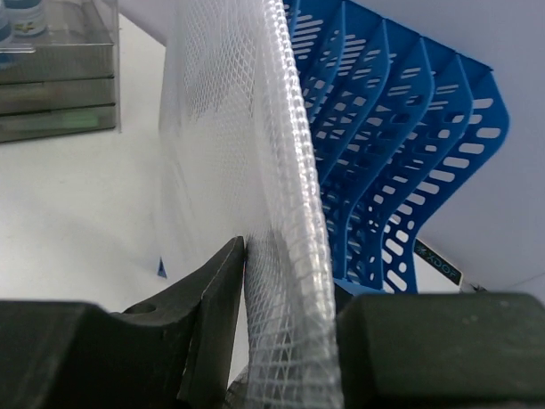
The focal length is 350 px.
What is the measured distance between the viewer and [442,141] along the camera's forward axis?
15.51 inches

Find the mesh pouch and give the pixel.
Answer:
[259, 121]

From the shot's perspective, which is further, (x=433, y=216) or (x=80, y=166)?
(x=433, y=216)

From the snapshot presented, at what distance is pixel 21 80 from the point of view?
1.383 feet

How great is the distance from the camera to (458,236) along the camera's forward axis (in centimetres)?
62.8

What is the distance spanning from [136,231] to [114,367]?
48.2 centimetres

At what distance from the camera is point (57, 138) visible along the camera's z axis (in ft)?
1.71

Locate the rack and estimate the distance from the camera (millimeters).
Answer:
(393, 121), 411 millimeters

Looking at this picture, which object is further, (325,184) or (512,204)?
(512,204)

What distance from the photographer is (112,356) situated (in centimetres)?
3.6

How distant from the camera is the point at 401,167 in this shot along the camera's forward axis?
1.472 feet

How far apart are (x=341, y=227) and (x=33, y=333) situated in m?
0.43

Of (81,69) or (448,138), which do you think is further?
(81,69)

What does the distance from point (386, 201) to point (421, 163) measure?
0.07m

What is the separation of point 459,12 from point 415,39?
0.08 m

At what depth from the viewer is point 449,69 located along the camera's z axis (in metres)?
0.42

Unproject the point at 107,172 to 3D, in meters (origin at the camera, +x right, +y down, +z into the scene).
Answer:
(-0.246, -0.048, 0.520)

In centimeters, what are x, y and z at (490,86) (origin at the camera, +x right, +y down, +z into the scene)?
(26.5, -14.3, 41.7)

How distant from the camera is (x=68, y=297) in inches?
16.33
